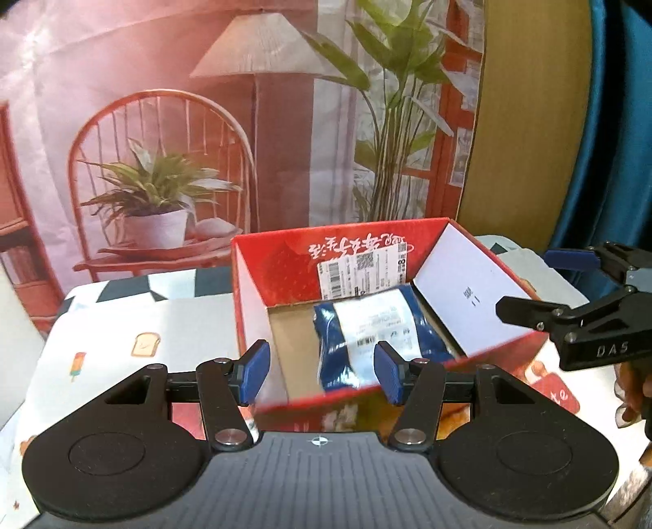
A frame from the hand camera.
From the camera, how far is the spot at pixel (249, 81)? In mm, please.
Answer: 441 millimetres
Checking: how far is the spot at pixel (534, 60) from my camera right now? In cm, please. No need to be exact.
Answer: 43 centimetres
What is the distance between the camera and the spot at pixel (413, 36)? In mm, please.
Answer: 438 millimetres
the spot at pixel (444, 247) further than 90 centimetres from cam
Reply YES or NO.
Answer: NO
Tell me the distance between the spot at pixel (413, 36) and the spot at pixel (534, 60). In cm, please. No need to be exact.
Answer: 31 centimetres
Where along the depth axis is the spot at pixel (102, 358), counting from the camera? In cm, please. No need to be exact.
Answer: 32 centimetres
